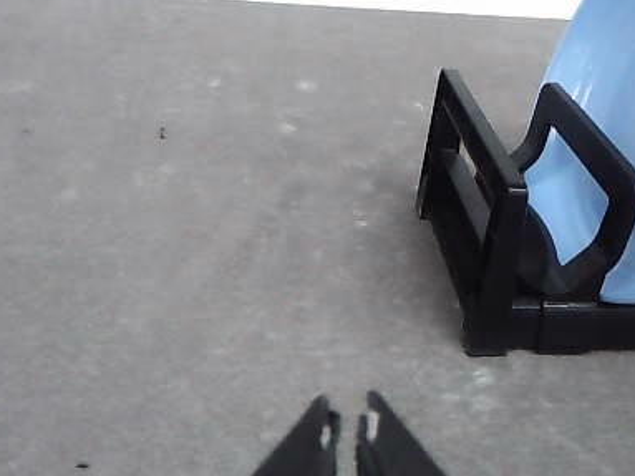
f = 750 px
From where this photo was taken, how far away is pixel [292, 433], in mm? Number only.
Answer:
111
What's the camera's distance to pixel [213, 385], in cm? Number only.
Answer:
28.8
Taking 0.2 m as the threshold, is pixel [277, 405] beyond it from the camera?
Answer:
Yes
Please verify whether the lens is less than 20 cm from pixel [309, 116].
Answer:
No
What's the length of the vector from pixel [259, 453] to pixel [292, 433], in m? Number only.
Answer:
0.160
